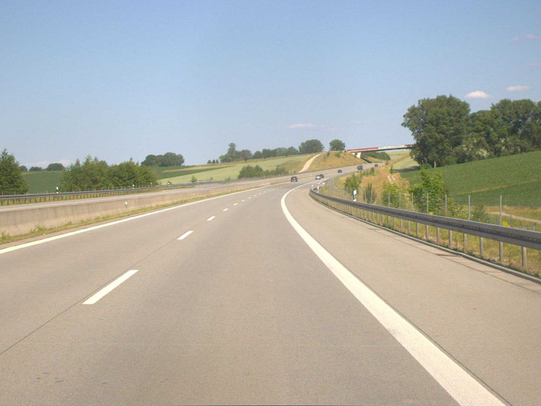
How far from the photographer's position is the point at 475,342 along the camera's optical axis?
456 inches

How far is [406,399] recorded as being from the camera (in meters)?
8.37

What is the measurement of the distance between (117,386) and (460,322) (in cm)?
541

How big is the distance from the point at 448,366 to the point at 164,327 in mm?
3577

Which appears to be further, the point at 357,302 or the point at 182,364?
the point at 357,302

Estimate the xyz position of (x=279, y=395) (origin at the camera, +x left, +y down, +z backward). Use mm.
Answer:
(-66, 1402, -8522)

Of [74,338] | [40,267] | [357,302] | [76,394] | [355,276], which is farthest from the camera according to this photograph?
[40,267]

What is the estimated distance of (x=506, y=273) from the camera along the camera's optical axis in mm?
20598

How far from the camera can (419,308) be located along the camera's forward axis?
14.7 metres

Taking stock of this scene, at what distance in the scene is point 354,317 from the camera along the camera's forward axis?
44.6ft

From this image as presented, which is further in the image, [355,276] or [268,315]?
[355,276]

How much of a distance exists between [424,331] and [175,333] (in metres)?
2.62

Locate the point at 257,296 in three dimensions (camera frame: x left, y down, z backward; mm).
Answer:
(181, 1287, -16021)

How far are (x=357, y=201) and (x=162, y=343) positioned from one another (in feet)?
173

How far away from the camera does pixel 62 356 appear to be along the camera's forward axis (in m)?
10.3

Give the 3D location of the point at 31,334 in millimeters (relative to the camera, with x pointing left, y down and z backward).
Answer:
(2446, 1334, -11853)

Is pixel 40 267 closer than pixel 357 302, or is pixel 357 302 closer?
pixel 357 302

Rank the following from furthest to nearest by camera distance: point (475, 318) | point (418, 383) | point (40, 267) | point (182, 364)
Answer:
point (40, 267), point (475, 318), point (182, 364), point (418, 383)

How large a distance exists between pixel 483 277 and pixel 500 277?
28 centimetres

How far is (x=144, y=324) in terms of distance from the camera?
12720 mm

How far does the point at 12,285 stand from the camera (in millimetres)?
17378

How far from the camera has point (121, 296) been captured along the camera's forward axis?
622 inches

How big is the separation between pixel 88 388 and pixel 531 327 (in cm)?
580
